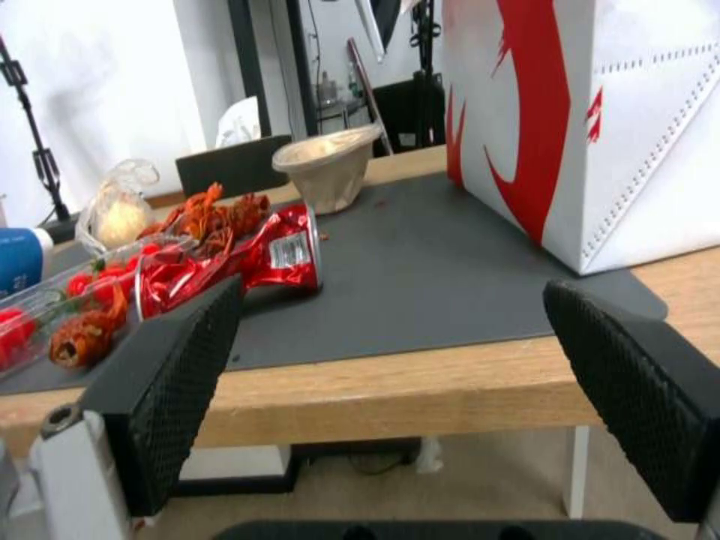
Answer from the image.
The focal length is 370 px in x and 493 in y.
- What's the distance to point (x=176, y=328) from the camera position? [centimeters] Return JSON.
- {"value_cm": 9.0}
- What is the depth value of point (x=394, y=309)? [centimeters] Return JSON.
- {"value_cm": 26.5}
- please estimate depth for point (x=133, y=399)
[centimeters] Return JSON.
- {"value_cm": 7.2}
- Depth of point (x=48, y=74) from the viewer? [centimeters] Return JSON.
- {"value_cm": 87.0}
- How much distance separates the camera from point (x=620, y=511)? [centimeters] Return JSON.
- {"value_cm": 94.2}
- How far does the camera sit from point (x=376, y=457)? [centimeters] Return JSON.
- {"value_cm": 122.9}
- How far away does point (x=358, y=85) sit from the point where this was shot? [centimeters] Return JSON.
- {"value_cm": 266.1}
